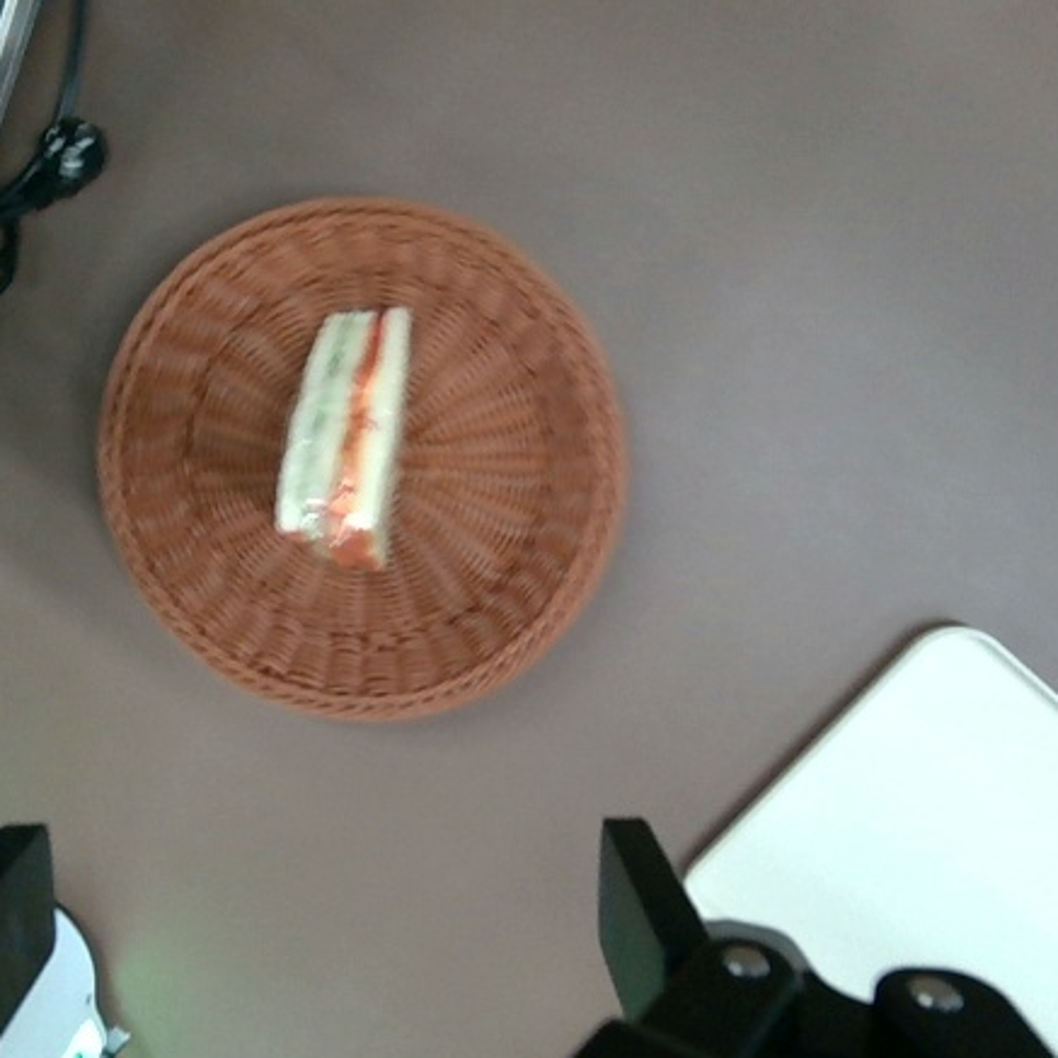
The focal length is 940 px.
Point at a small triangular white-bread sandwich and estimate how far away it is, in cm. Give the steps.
Location: (347, 424)
Edges: (289, 428), (400, 441)
Apparent span = sqrt((400 - 289)^2 + (441 - 428)^2) = 112 px
Actual span: about 5.7 cm
Distance from the camera = focal length * actual span / apparent span = 940 * 5.7 / 112 = 47.8 cm
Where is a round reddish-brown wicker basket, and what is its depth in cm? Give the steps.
Location: (507, 512)
Edges: (175, 269), (548, 643)
Apparent span = sqrt((548 - 175)^2 + (643 - 269)^2) = 528 px
Actual span: about 29.1 cm
Distance from the camera = focal length * actual span / apparent span = 940 * 29.1 / 528 = 51.8 cm
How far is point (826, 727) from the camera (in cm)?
59.6
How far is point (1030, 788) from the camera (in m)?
0.59
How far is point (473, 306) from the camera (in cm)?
54.0
